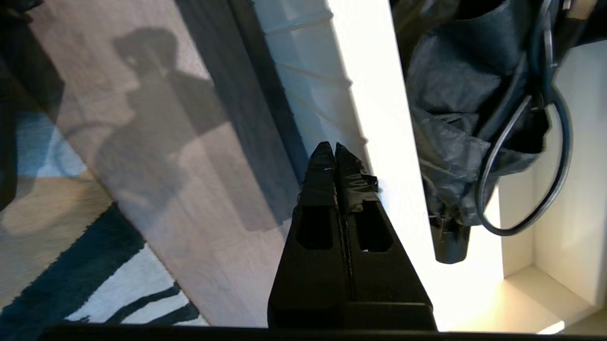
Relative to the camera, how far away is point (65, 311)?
0.522m

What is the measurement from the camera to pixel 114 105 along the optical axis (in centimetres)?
44.0

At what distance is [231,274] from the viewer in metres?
0.596

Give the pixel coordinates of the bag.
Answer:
[450,132]

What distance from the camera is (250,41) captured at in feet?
1.513

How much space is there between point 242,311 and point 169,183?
12.49 inches

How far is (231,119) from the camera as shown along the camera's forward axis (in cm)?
49.3

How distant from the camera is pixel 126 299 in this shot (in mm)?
546

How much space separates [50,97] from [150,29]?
0.540 ft

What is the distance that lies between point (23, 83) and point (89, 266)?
0.296m

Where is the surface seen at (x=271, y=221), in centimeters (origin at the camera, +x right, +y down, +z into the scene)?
(-6.7, 9.5, 58.3)

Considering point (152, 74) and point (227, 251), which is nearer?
point (152, 74)

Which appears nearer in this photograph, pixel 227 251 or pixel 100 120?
pixel 100 120

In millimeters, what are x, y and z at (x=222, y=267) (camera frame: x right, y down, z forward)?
(-161, 182, 585)

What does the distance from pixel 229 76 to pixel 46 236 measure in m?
0.379

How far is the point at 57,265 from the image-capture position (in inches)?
19.40

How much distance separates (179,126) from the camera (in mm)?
474
